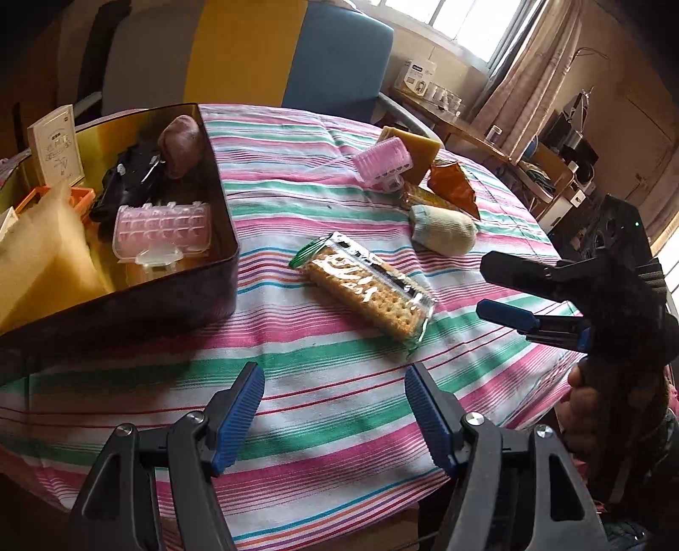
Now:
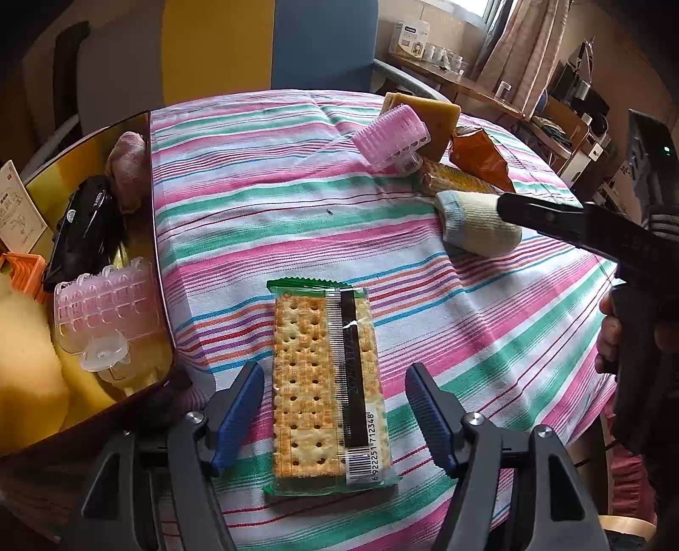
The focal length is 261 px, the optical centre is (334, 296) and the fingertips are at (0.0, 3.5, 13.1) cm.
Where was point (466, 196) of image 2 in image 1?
[433, 209]
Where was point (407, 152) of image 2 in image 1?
[392, 174]
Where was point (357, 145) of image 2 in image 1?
[355, 164]
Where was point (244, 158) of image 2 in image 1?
[266, 159]
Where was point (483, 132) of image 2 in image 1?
[457, 164]
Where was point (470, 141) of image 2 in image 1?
[445, 171]
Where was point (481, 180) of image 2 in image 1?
[451, 204]
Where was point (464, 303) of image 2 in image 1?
[422, 281]
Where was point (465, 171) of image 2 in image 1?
[439, 195]
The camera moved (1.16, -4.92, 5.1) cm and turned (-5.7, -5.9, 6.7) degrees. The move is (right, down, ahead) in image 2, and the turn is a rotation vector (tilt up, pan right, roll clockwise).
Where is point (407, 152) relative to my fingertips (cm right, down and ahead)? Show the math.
In image 1: (392, 174)
Lens distortion: too large to triangulate
Depth ≈ 20.6 cm
Right of the camera ≈ 6.7 cm
Down from the camera ≈ -13.1 cm
From the fingertips = (right, down, depth) − fingertips = (6.7, -13.1, 20.6) − (0.0, 3.5, 13.1) = (6.7, -16.6, 7.5) cm
Between the fingers? no
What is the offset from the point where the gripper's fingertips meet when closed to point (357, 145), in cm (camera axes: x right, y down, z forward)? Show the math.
In image 1: (355, 164)
Lens distortion: too large to triangulate
Depth ≈ 20.0 cm
Right of the camera ≈ 2.0 cm
Down from the camera ≈ -13.2 cm
From the fingertips = (right, down, depth) − fingertips = (2.0, -13.2, 20.0) − (0.0, 3.5, 13.1) = (2.0, -16.7, 6.9) cm
Between the fingers? no
